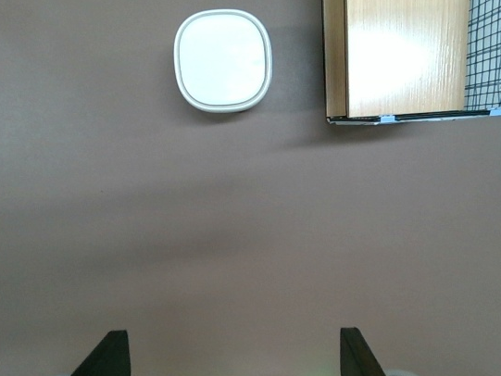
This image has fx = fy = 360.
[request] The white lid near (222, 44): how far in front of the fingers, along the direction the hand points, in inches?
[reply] around 13.8 in
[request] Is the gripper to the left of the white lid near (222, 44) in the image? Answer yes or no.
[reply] no
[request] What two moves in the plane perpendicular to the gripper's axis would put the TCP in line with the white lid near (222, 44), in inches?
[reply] left: 1.7 in and up: 8.7 in
